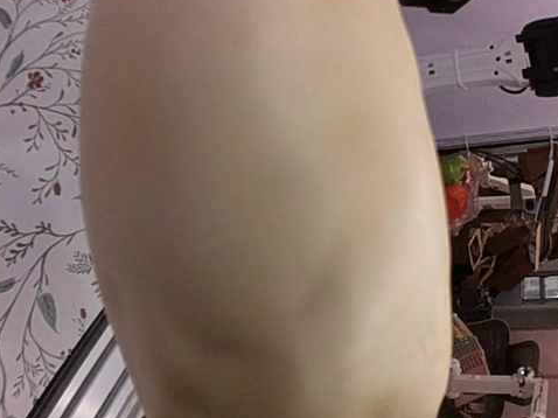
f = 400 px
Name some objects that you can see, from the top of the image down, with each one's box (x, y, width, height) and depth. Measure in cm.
- green toy vegetable: [441, 155, 27, 29], 85.2 cm
- red toy vegetable: [445, 183, 24, 39], 87.4 cm

